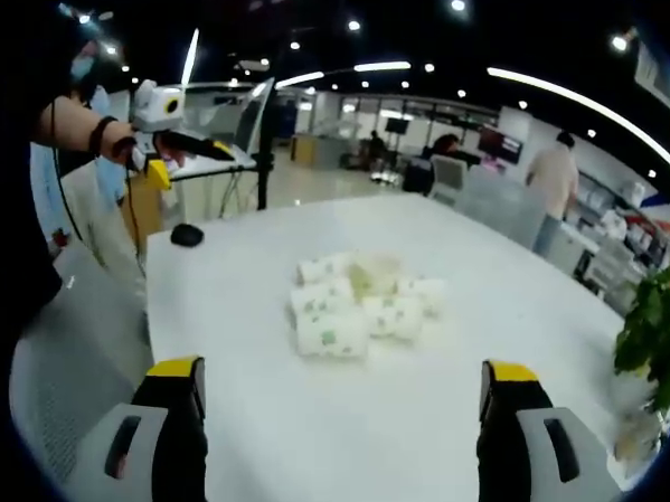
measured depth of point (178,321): 287 mm
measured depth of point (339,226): 655 mm
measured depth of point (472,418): 205 mm
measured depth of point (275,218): 649 mm
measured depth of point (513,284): 509 mm
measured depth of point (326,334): 256 mm
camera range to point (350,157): 5321 mm
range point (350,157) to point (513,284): 5345 mm
